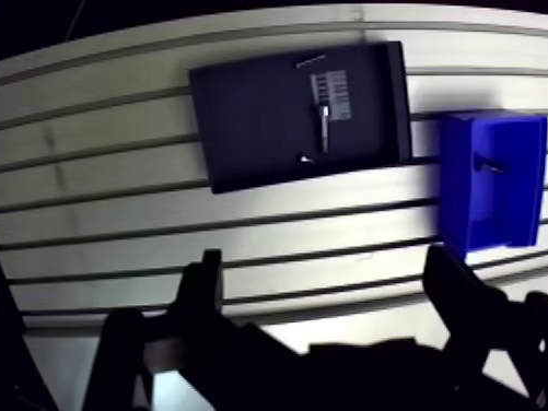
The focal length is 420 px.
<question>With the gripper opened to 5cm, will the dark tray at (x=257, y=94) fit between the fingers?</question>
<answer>No</answer>
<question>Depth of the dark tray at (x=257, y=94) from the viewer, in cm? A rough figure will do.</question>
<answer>The dark tray at (x=257, y=94) sits 41cm from the camera.</answer>
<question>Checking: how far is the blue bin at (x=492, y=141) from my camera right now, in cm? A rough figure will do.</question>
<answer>In this image, the depth of the blue bin at (x=492, y=141) is roughly 43cm.</answer>
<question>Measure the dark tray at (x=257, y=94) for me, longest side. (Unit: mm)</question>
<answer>The longest side of the dark tray at (x=257, y=94) is approximately 208mm.</answer>
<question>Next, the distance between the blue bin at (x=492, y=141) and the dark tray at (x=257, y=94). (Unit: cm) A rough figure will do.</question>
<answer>Measured in 3D, the distance from the blue bin at (x=492, y=141) to the dark tray at (x=257, y=94) is 28cm.</answer>
